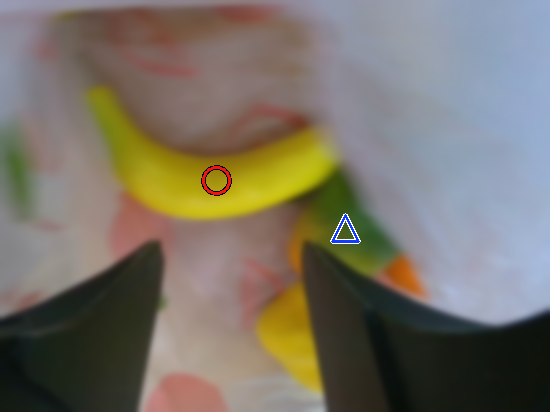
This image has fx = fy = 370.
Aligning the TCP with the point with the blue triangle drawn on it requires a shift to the right.
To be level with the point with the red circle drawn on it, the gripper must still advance 0.064 meters.
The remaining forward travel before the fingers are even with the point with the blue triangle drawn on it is 0.061 meters.
